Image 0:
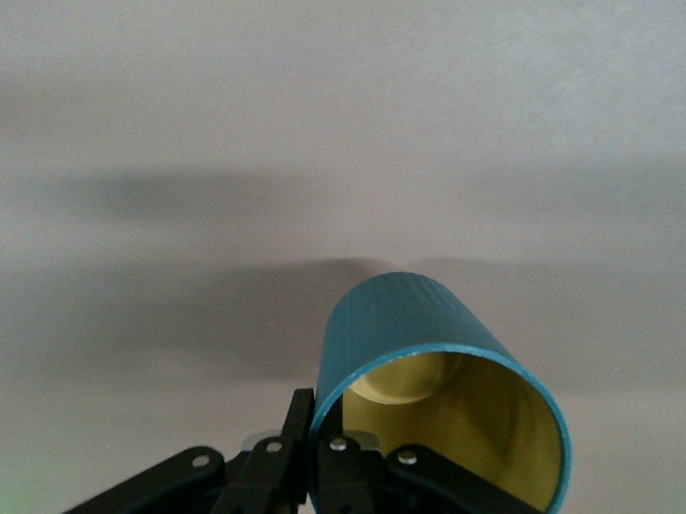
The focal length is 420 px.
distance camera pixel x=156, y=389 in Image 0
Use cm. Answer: 30.6
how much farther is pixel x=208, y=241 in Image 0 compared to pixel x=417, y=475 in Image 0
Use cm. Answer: 16.9
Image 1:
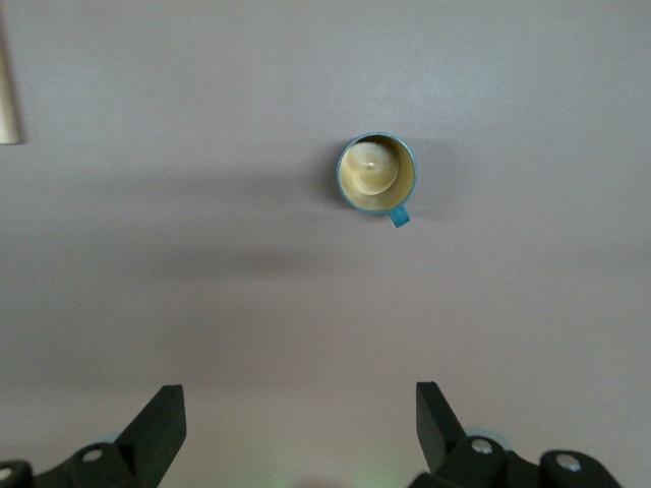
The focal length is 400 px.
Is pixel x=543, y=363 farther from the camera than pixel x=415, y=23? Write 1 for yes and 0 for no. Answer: 1
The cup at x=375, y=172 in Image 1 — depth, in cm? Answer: 49.7
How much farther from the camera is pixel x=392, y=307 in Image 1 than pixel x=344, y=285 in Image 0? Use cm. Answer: 27.2
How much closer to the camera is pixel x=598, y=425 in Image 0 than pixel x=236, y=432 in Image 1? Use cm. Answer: 31.5
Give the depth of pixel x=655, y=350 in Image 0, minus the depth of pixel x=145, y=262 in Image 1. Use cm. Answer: -26.2
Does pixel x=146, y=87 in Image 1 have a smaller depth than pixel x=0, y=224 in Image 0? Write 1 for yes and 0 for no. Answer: 0
